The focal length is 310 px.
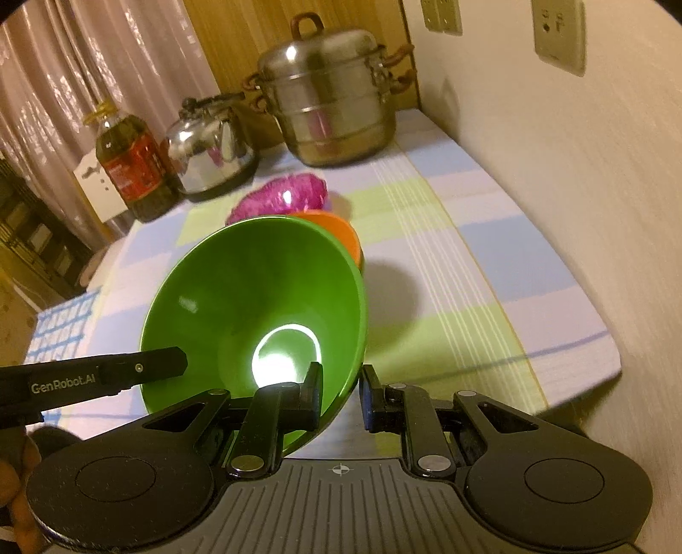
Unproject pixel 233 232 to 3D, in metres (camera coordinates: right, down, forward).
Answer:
(-0.062, -0.036, 0.178)

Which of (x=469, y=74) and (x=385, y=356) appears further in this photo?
(x=469, y=74)

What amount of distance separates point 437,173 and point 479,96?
173 mm

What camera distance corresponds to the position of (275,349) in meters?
0.202

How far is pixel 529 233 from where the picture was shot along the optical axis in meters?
0.400

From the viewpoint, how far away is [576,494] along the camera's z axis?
3.8cm

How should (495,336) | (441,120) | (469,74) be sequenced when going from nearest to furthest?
(495,336), (469,74), (441,120)

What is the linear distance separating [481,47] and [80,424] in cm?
91.4

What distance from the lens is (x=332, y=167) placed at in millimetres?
648

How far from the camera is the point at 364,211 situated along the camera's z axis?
0.522 m

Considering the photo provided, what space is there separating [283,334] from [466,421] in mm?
147

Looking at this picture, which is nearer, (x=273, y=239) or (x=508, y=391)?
(x=273, y=239)

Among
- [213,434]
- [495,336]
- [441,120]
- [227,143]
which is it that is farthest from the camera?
[441,120]

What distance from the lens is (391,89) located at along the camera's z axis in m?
0.516

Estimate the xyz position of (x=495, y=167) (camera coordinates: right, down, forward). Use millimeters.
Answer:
(282, -226, 489)

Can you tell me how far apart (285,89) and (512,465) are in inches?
25.46

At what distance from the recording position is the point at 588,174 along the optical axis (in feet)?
0.845

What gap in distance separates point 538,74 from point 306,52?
0.401 m

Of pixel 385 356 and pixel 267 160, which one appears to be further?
pixel 267 160

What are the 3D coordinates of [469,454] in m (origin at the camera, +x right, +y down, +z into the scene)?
(0.033, 0.040, 0.068)

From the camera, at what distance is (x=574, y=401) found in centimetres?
25.8

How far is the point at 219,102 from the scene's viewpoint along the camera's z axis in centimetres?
59.7

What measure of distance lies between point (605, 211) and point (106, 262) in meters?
1.932
